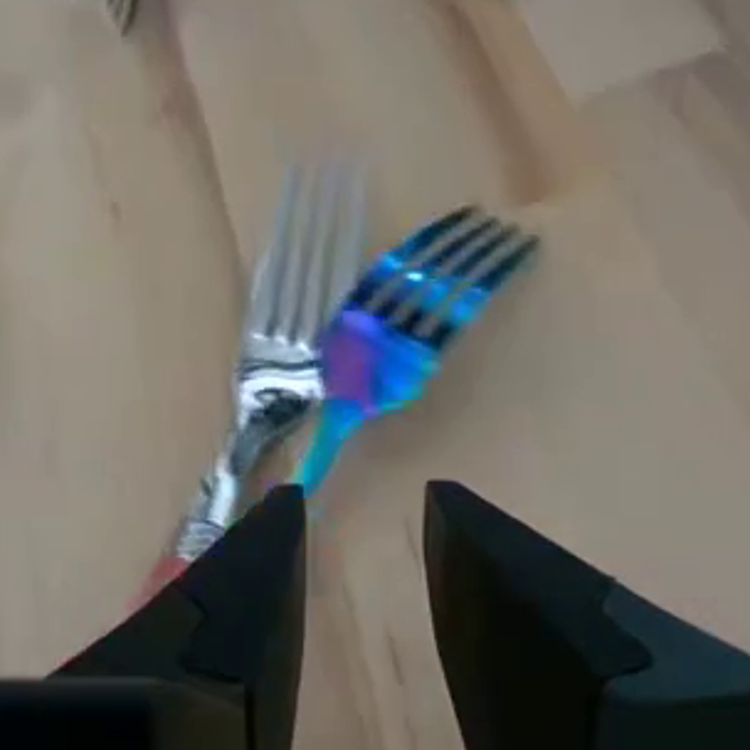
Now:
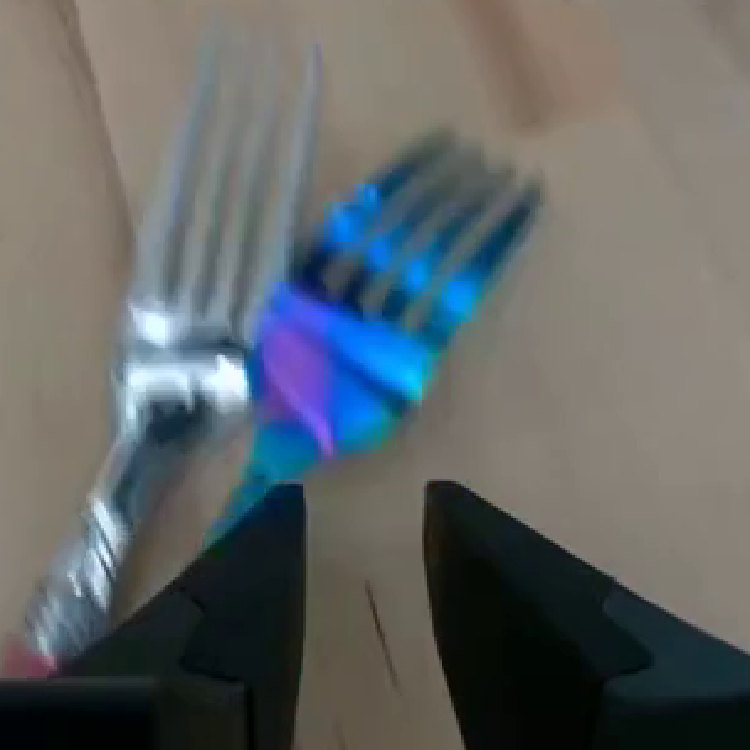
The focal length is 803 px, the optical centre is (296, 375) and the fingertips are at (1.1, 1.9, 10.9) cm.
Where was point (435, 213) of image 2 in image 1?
[450, 259]
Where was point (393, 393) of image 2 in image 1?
[419, 371]
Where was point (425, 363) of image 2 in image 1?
[440, 350]
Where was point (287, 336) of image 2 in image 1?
[344, 341]
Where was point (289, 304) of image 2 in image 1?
[347, 320]
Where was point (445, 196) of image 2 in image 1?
[459, 248]
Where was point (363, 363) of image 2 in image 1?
[397, 352]
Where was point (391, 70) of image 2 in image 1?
[428, 167]
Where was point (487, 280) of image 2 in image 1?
[486, 297]
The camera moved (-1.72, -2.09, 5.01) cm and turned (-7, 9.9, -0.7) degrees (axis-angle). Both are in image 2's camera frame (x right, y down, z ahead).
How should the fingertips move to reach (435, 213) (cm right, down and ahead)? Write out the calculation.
Same point in image 1: (450, 259)
Lens distortion: small
Without the rotation = (450, 259) rotated by (7, -9.9, 0.7) degrees = (313, 160)
Shift in x = 313 − 435 = -122 px
Pixels from centre = 313 − 296 = 17 px
Depth = (focal length × move right − pixels from centre × move ahead) ÷ shift = (803 × (-1.72) − 17 × 5.01) ÷ (-122) = (-1381.16 − 85.17) ÷ (-122) = -1466.33 ÷ (-122) = 12.0 cm
Right of the camera = (x − centre x) × depth ÷ focal length = (435 − 296) × 12.0 ÷ 803 = 2.1 cm
Down from the camera = (y − centre y) × depth ÷ focal length = (213 − 375) × 12.0 ÷ 803 = -2.4 cm
From the fingertips = (right, down, depth) − fingertips = (2.1, -2.4, 12.0) − (1.1, 1.9, 10.9) = (1.0, -4.3, 1.1) cm
Would closing now pinch that exact spot? no
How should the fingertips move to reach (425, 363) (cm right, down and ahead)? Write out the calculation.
Same point in image 1: (440, 350)
Lens distortion: small
Without the rotation = (440, 350) rotated by (7, -9.9, 0.7) degrees = (301, 253)
Shift in x = 301 − 425 = -124 px
Pixels from centre = 301 − 296 = 5 px
Depth = (focal length × move right − pixels from centre × move ahead) ÷ shift = (803 × (-1.72) − 5 × 5.01) ÷ (-124) = (-1381.16 − 25.05) ÷ (-124) = -1406.21 ÷ (-124) = 11.3 cm
Right of the camera = (x − centre x) × depth ÷ focal length = (425 − 296) × 11.3 ÷ 803 = 1.8 cm
Down from the camera = (y − centre y) × depth ÷ focal length = (363 − 375) × 11.3 ÷ 803 = -0.2 cm
From the fingertips = (right, down, depth) − fingertips = (1.8, -0.2, 11.3) − (1.1, 1.9, 10.9) = (0.7, -2.1, 0.4) cm
Would closing now pinch that exact spot? maybe
